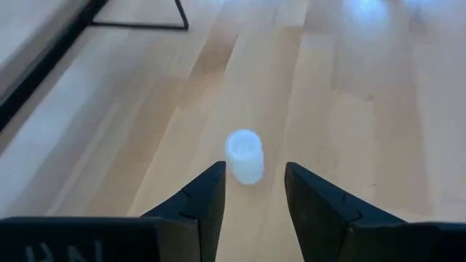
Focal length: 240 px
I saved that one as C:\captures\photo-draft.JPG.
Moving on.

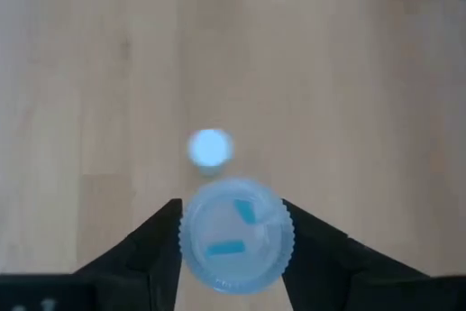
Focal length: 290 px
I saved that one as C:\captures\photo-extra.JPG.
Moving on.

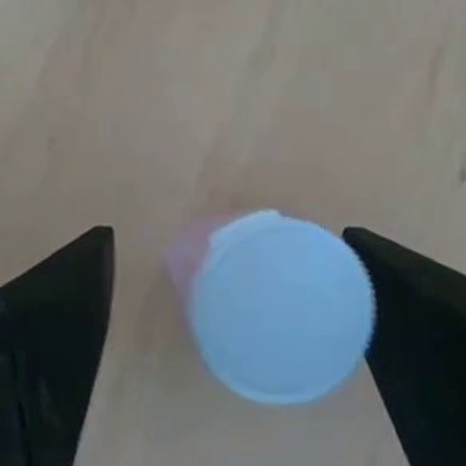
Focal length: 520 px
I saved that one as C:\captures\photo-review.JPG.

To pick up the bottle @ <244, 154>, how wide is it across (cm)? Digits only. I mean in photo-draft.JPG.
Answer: 3.3
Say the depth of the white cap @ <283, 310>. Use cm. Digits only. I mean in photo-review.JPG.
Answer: 7.1
